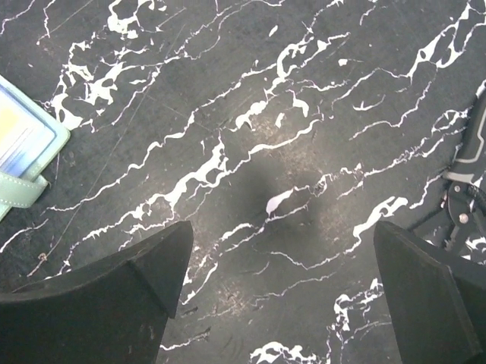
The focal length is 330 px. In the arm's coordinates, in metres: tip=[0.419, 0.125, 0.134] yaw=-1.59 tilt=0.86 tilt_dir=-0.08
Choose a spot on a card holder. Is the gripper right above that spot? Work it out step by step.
Card holder: at (12, 191)
Going straight down, the gripper lands at: (272, 206)
Error right in the image: about -0.181 m
Error up in the image: about 0.015 m
Image right, in the arm's axes = (cos(yaw), sin(yaw)) = (cos(-1.59), sin(-1.59)) = (-0.019, -1.000)
Image up, in the arm's axes = (-sin(yaw), cos(yaw)) = (1.000, -0.019)
Move = error right * image right + error up * image up = -0.181 * (-0.019, -1.000) + 0.015 * (1.000, -0.019) = (0.018, 0.181) m
New position = tip + move = (0.419, 0.125) + (0.018, 0.181) = (0.437, 0.306) m
Distance to move = sqrt(0.018^2 + 0.181^2) = 0.182 m
Lined up (within 0.02 m)? 0.182 >= 0.02, so no
